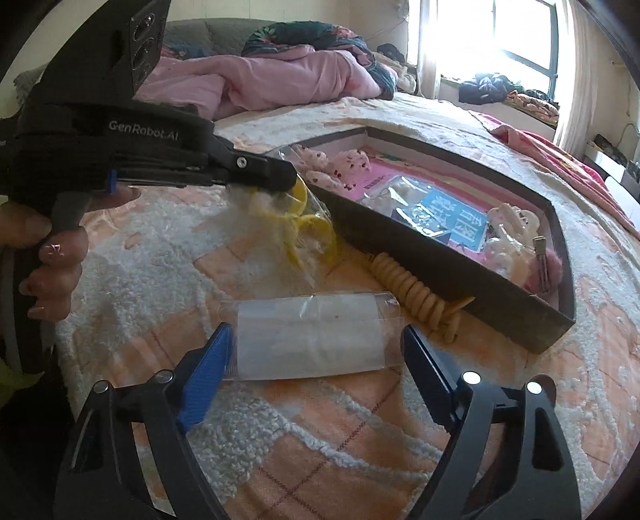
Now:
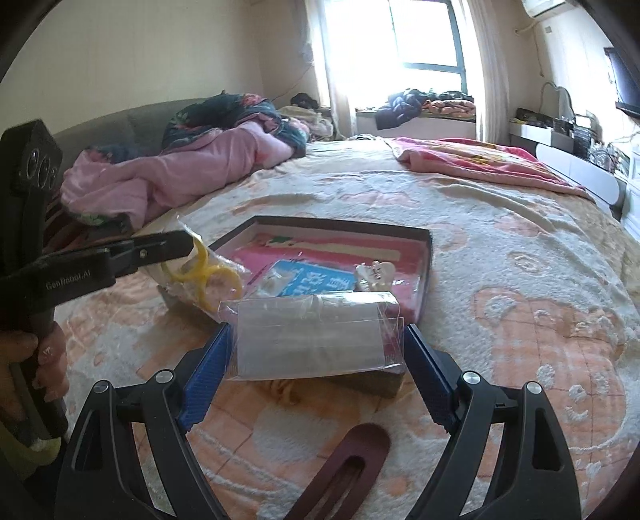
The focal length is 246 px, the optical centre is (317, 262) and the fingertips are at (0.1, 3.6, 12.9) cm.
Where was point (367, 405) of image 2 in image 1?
[519, 357]
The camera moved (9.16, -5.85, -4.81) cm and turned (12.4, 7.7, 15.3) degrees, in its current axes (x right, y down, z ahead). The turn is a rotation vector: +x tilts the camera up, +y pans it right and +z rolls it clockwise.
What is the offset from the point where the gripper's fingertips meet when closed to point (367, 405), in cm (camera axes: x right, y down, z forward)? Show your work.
In image 1: (519, 357)
Lens distortion: too large to triangulate
Estimated depth: about 16.2 cm
Right of the camera: about 3.8 cm
Down from the camera: about 10.8 cm
Offset = (right, down, depth) - fingertips = (3.8, 10.8, 16.2) - (0.1, 3.6, 12.9) = (3.7, 7.2, 3.3) cm
Is that point where the fingertips would close? no
